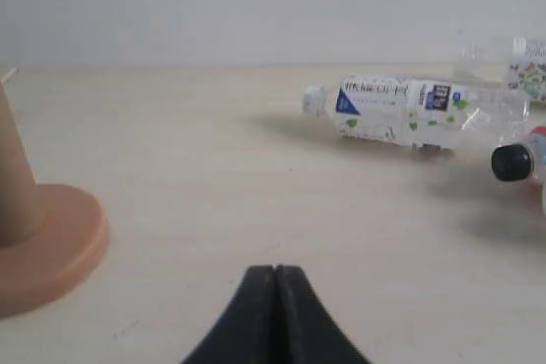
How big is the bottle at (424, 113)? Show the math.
Real size ≈ 21.1 cm
Edges: (302, 103), (524, 122)
Size in pixels = sqrt((524 - 302)^2 + (122 - 103)^2) = 223 px
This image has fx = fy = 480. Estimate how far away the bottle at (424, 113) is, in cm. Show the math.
Depth = focal length * real size / size in pixels = 480 * 21.1 / 223 = 45.4 cm
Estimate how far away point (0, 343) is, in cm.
31.9
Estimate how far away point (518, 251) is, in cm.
37.8
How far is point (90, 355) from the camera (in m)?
0.310
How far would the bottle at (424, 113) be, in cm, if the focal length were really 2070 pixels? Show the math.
Depth = focal length * real size / size in pixels = 2070 * 21.1 / 223 = 195.9 cm
